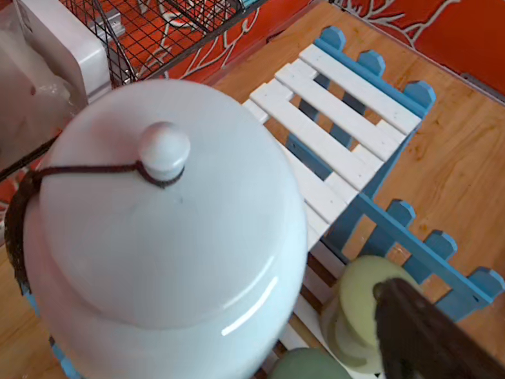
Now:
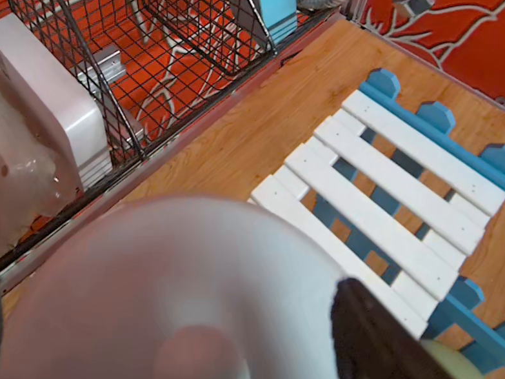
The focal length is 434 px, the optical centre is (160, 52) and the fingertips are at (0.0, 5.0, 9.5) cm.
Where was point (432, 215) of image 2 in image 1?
[363, 135]
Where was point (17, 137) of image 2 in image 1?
[41, 69]
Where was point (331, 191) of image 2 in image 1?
[286, 118]
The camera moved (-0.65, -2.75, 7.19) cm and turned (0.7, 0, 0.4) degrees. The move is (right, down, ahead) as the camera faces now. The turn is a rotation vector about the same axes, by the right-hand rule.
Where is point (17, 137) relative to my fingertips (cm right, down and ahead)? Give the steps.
Same point in image 1: (41, 69)
Lens distortion: small, but non-square pixels can throw off triangulation
Depth by eye ≈ 23.9 cm
Right of the camera ≈ -7.9 cm
Down from the camera ≈ 4.4 cm
From the fingertips = (right, down, depth) - fingertips = (-7.9, 4.4, 23.9) - (0.0, 5.0, 9.5) = (-7.9, -0.6, 14.4) cm
Would closing now pinch that exact spot? no
